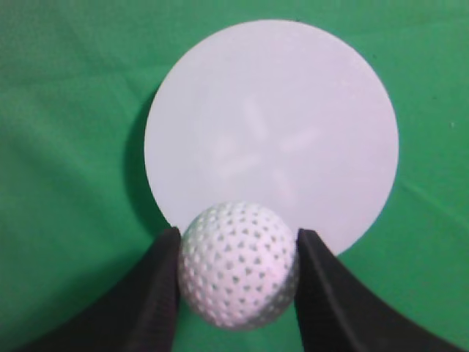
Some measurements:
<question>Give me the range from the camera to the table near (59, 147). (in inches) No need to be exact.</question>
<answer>8 inches</answer>
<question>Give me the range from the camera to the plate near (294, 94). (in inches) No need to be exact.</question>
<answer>7 inches</answer>
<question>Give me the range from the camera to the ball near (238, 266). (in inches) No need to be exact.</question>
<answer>4 inches</answer>
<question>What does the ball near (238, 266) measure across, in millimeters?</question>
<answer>34 millimeters</answer>
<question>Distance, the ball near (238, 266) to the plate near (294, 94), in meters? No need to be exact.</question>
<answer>0.10 meters</answer>
